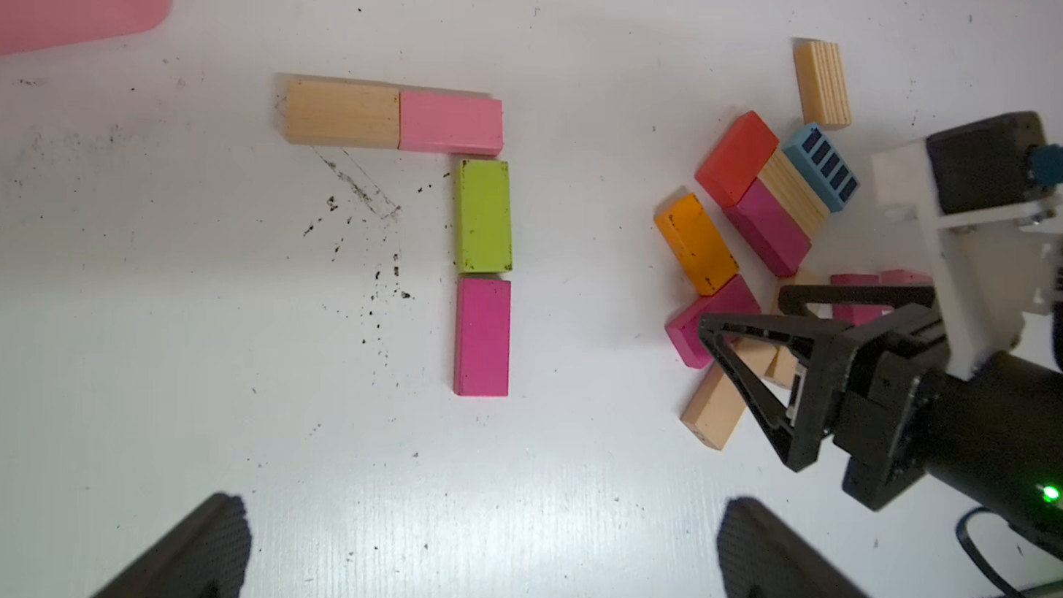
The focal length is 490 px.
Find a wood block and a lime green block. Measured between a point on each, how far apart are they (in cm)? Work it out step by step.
Wood block: at (335, 112), depth ≈ 26.1 cm
Lime green block: at (485, 216), depth ≈ 27.5 cm
Difference across the image ≈ 9.6 cm
Depth difference = 27.5 - 26.1 = 1.4 cm
Total distance = sqrt(difference across the image^2 + depth difference^2) = sqrt(9.6^2 + 1.4^2) = 9.7 cm
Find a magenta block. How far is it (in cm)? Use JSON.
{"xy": [734, 298], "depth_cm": 31.2}
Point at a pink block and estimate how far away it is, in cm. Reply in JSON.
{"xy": [485, 295], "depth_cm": 27.0}
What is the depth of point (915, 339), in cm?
20.0
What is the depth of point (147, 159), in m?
0.248
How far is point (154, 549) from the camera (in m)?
0.076
